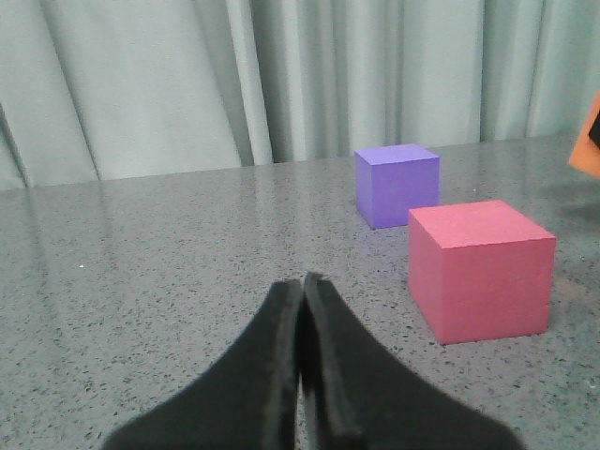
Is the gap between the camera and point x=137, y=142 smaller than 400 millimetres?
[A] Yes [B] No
[B]
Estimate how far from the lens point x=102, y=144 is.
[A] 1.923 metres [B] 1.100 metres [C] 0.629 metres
[C]
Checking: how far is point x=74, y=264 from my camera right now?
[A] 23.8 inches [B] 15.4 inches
[B]
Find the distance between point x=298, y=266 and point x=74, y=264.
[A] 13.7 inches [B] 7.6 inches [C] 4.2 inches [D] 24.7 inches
[B]
